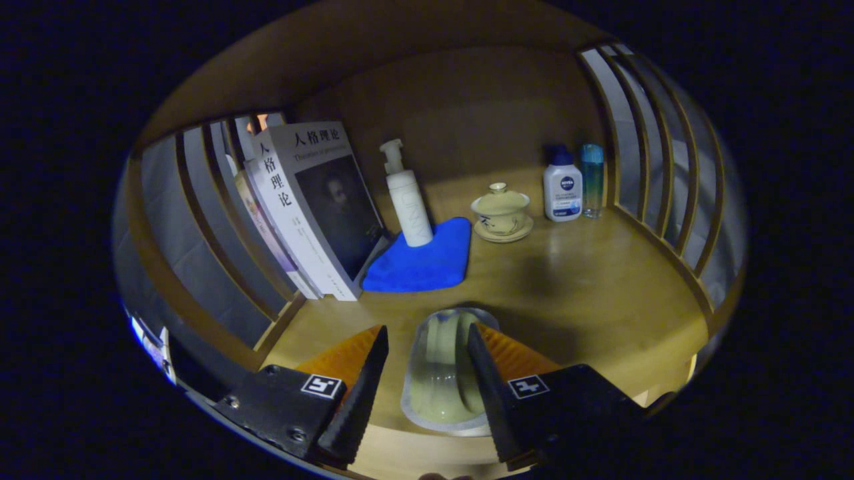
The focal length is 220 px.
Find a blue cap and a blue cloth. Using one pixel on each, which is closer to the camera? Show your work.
Blue cap: pixel (591, 151), depth: about 21.6 cm
Blue cloth: pixel (419, 269), depth: about 25.8 cm
Compare the depths: 21.6 < 25.8
Answer: blue cap
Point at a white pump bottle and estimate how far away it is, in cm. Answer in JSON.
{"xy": [410, 211], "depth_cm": 30.5}
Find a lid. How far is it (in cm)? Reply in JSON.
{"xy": [502, 202], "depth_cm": 26.6}
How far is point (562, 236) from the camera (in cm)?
26.9
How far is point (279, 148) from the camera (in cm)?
15.9
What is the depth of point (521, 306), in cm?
18.9
